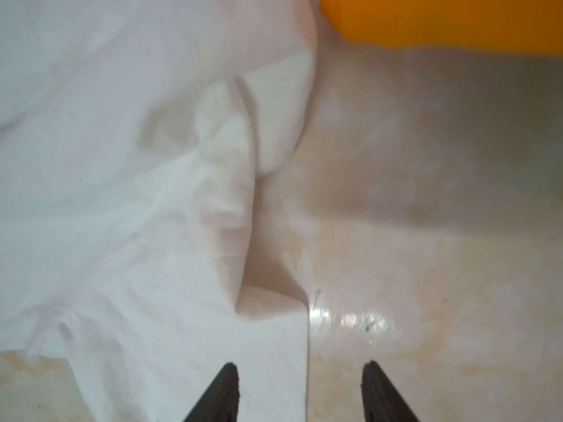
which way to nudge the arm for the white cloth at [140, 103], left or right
I'd say left.
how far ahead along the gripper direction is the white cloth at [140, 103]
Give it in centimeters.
Roughly 9.8 cm.
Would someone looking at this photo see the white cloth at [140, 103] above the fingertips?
Yes.
